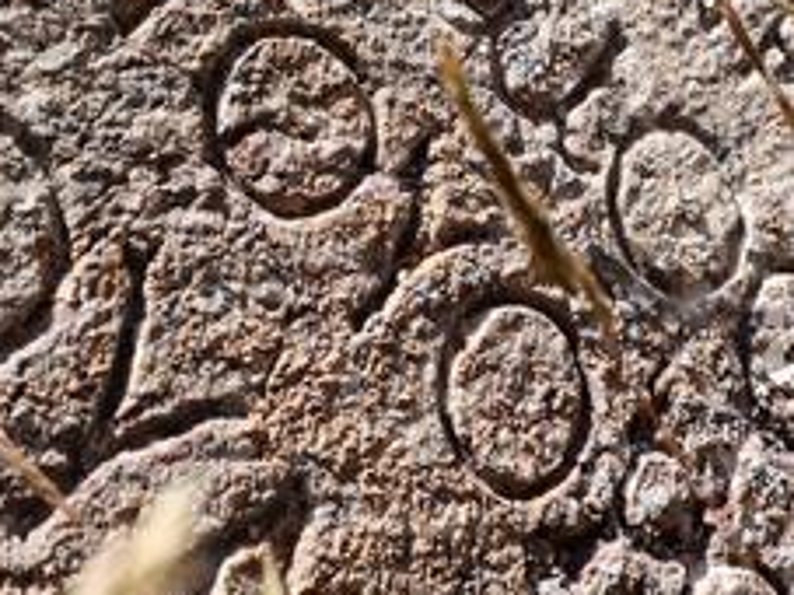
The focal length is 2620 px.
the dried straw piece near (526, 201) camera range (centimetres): 62
